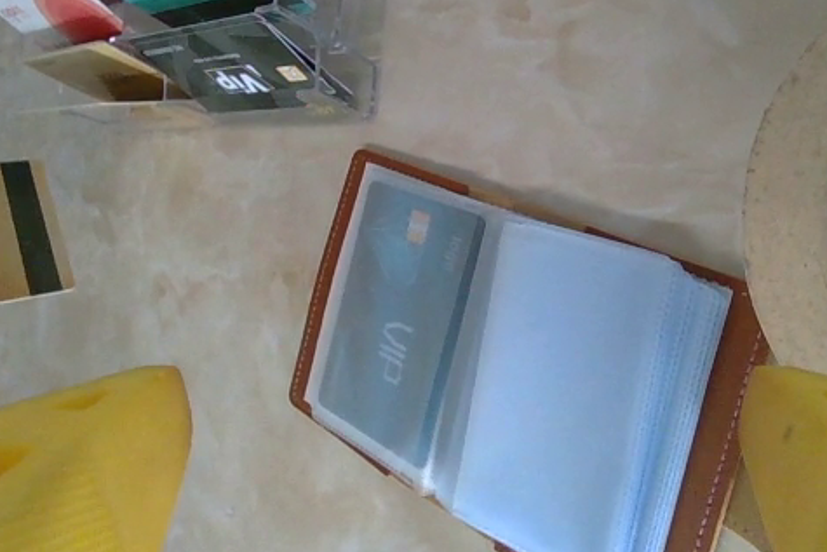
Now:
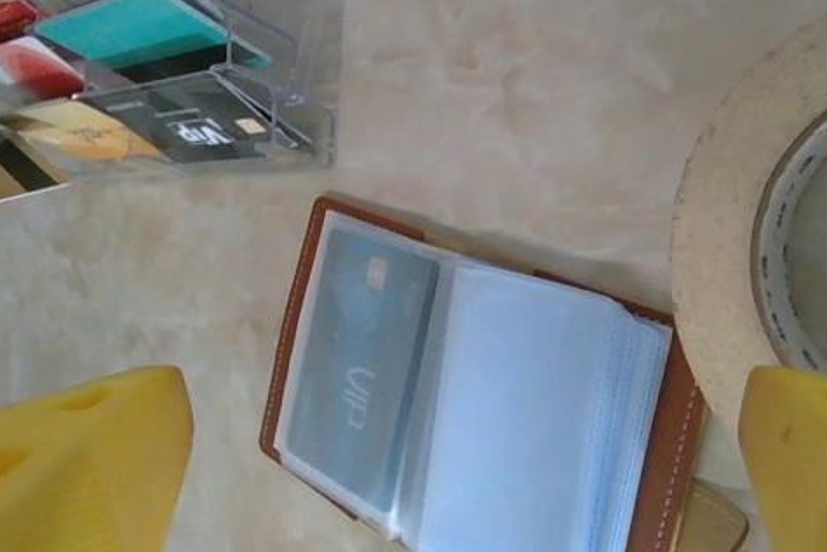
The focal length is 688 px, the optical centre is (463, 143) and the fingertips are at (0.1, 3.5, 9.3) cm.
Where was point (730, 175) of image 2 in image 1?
[813, 126]
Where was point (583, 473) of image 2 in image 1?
[632, 435]
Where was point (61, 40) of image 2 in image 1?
out of view
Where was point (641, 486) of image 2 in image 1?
[693, 450]
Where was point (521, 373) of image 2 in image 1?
[568, 332]
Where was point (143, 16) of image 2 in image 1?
out of view
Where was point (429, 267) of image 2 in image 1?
[474, 222]
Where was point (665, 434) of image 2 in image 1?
[721, 398]
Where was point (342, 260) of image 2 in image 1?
[381, 214]
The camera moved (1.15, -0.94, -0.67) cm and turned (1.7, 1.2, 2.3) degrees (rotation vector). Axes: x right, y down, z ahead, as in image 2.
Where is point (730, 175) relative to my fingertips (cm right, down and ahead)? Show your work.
Same point in image 1: (813, 126)
Lens distortion: small
Corrected for the turn = (813, 126) rotated by (-1.7, -1.2, -2.3) degrees = (794, 133)
Shift in x = 794 − 730 = 64 px
Pixels from centre = 794 − 463 = 331 px
Depth = (focal length × move right − pixels from centre × move ahead) / shift = (688 × 1.15 − 331 × (-0.67)) / 64 = (791.2 − (-221.77)) / 64 = 1012.97 / 64 = 15.8 cm
Right of the camera = (x − centre x) × depth / focal length = (730 − 463) × 15.8 / 688 = 6.1 cm
Down from the camera = (y − centre y) × depth / focal length = (175 − 143) × 15.8 / 688 = 0.7 cm
Offset = (right, down, depth) − fingertips = (6.1, 0.7, 15.8) − (0.1, 3.5, 9.3) = (6.0, -2.8, 6.5) cm
Between the fingers? no
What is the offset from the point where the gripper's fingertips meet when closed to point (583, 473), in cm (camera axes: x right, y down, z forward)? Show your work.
Same point in image 1: (632, 435)
Lens distortion: small
Corrected for the turn = (632, 435) rotated by (-1.7, -1.2, -2.3) degrees = (631, 451)
Shift in x = 631 − 583 = 48 px
Pixels from centre = 631 − 463 = 168 px
Depth = (focal length × move right − pixels from centre × move ahead) / shift = (688 × 1.15 − 168 × (-0.67)) / 48 = (791.2 − (-112.56)) / 48 = 903.76 / 48 = 18.8 cm
Right of the camera = (x − centre x) × depth / focal length = (583 − 463) × 18.8 / 688 = 3.3 cm
Down from the camera = (y − centre y) × depth / focal length = (473 − 143) × 18.8 / 688 = 9.0 cm
Offset = (right, down, depth) − fingertips = (3.3, 9.0, 18.8) − (0.1, 3.5, 9.3) = (3.2, 5.5, 9.5) cm
Between the fingers? no
